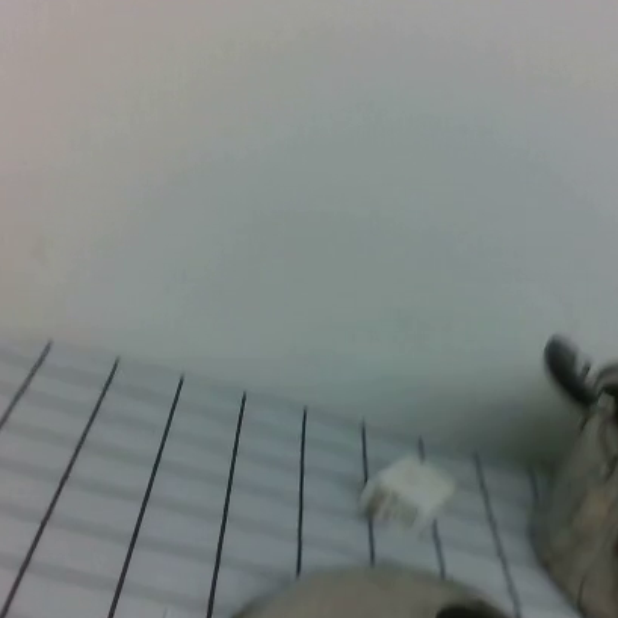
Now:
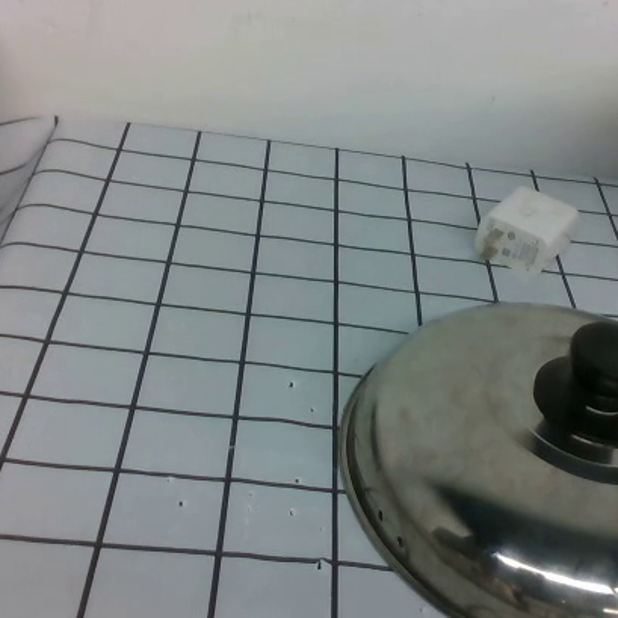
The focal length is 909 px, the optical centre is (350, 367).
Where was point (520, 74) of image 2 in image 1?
[417, 355]
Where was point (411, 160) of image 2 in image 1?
[312, 413]
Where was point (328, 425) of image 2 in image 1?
out of view
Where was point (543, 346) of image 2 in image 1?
[410, 615]
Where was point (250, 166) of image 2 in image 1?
[160, 397]
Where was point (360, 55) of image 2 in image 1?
[278, 315]
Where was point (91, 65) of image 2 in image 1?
[27, 285]
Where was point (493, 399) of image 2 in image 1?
out of view
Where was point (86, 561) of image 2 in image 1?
out of view
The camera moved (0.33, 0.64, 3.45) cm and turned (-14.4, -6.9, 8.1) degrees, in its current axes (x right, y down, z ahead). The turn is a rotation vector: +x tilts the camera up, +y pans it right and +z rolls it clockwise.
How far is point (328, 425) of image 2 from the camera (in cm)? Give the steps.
Match in image 1: out of view, so can't triangulate
Depth by eye ≈ 44.2 cm
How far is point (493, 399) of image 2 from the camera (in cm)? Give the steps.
Match in image 1: out of view, so can't triangulate
Depth by eye ≈ 42.5 cm
